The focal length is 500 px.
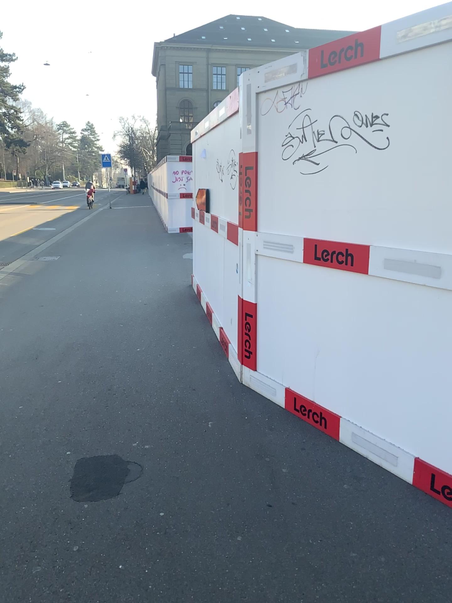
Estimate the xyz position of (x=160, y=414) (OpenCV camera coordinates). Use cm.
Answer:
(-42, 77, 319)

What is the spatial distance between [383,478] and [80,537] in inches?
57.4

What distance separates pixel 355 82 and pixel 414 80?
1.17ft

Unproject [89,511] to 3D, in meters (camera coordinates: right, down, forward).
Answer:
(-0.61, 0.98, 2.25)

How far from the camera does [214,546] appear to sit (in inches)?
80.1

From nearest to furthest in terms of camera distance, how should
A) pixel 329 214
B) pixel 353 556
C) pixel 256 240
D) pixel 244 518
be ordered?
pixel 353 556
pixel 244 518
pixel 329 214
pixel 256 240

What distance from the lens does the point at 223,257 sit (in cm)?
432

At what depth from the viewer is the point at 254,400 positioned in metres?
3.38

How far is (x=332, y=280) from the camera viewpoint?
2.76m

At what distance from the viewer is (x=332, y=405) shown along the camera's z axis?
9.43ft

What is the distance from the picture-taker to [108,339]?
4703 millimetres

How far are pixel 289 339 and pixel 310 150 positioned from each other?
115 cm

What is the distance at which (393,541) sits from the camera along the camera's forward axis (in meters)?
2.03

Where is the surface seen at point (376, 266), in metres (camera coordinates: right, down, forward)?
(0.75, -0.14, 2.47)

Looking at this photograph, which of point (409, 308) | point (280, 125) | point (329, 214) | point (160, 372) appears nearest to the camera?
point (409, 308)

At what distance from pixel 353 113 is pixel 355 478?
5.96 feet

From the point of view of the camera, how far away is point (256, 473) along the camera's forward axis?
2549mm

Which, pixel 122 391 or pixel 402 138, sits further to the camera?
pixel 122 391

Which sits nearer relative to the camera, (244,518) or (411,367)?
(244,518)

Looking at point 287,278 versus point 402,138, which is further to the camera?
point 287,278

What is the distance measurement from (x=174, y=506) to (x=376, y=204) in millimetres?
1713

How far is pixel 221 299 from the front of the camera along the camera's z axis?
14.5 feet

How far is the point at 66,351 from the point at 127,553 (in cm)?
267
